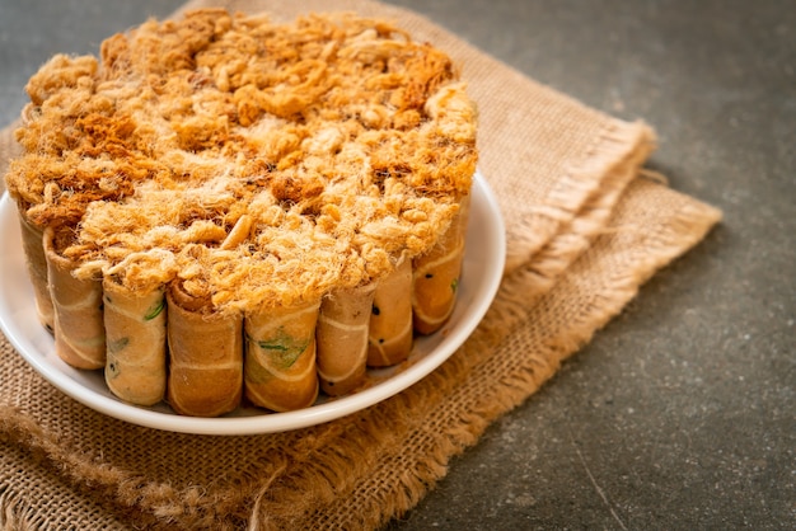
I'd like the distance from the camera to the surface at (207, 344).
A: 0.872 m B: 0.477 m
B: 0.477 m

Of the surface at (523, 145) and the crispy coconut roll at (74, 306), which lies nearer to the camera?
A: the crispy coconut roll at (74, 306) B: the surface at (523, 145)
A: the crispy coconut roll at (74, 306)

the depth at the surface at (473, 267)?
A: 1.681 m B: 0.552 m C: 0.963 m D: 2.932 m
B: 0.552 m

Tell me how far it is between the surface at (523, 145) and the crispy coconut roll at (74, 306).
A: 0.225 m B: 0.783 m C: 0.341 m D: 0.516 m
A: 0.225 m

